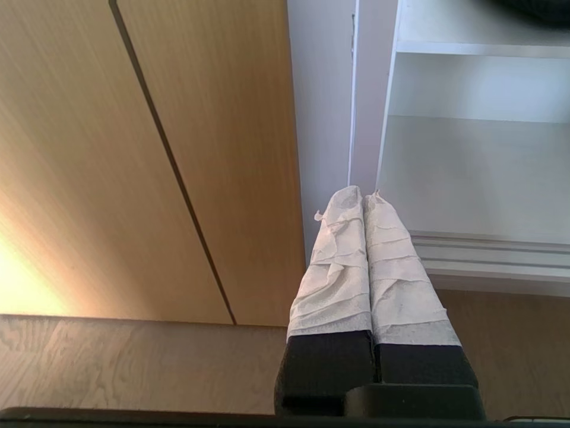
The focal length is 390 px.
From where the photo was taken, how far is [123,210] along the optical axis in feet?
1.936

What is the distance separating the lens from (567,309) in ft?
2.661

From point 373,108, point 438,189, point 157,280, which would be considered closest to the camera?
point 373,108

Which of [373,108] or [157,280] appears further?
[157,280]

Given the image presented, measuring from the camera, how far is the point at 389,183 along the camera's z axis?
99.6 centimetres

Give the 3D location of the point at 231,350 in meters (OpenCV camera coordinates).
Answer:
(-0.110, 0.291, 0.836)

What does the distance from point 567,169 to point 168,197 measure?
106.4 centimetres

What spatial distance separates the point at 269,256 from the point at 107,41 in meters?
0.376

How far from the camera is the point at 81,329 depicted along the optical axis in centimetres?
90.8

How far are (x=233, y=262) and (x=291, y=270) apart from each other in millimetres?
99

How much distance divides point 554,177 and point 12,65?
117.3 cm

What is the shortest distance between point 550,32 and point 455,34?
0.146 metres

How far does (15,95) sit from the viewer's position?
459 mm

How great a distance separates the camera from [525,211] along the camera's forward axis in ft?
3.005

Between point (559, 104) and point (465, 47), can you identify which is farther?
point (559, 104)

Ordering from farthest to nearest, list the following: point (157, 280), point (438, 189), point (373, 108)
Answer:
point (438, 189), point (157, 280), point (373, 108)

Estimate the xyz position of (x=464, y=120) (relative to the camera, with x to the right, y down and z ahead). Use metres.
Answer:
(0.579, -0.299, 1.180)

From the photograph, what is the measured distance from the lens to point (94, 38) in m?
0.395

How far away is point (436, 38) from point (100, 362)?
90.2 centimetres

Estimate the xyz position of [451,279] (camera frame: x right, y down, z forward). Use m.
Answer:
(0.384, 0.148, 0.845)

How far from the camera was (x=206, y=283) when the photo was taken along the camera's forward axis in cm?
72.9

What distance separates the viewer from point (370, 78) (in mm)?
511
